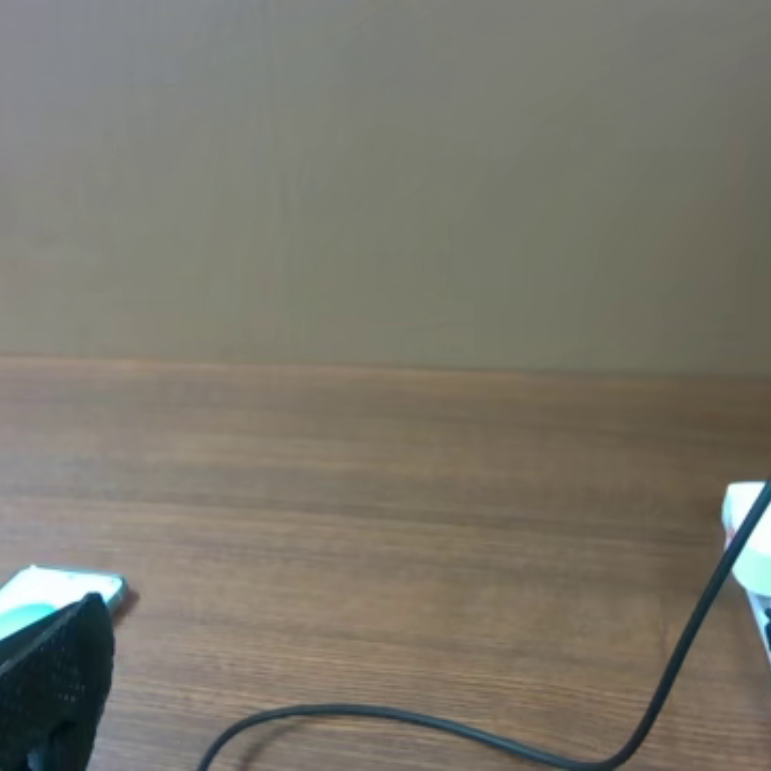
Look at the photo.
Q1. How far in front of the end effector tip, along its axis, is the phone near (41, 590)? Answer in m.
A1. 0.220 m ahead.

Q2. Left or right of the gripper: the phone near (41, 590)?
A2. Left, no doubt.

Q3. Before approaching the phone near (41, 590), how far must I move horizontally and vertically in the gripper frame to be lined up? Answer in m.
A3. The gripper should go 0.221 m to the left and 0.186 m down.

